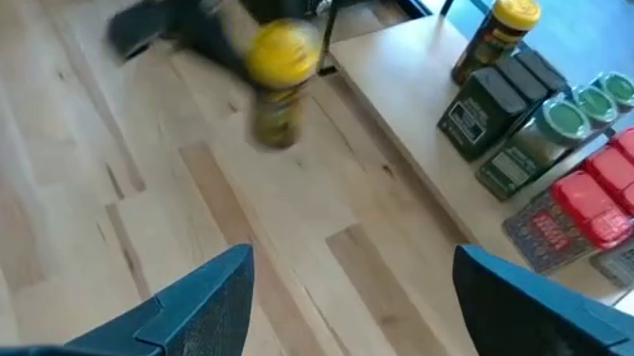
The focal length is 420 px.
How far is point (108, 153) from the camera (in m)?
0.42
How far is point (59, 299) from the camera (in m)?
0.34
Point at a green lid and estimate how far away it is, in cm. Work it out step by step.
Pixel: (595, 103)
Endpoints: (582, 87), (609, 123)
Apparent span = sqrt((609 - 582)^2 + (123 - 87)^2) = 45 px
Real span: about 3.9 cm
Distance = focal length * real span / apparent span = 420 * 3.9 / 45 = 36.4 cm
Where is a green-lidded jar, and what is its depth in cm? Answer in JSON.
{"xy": [555, 130], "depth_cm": 34.3}
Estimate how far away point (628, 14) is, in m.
2.23
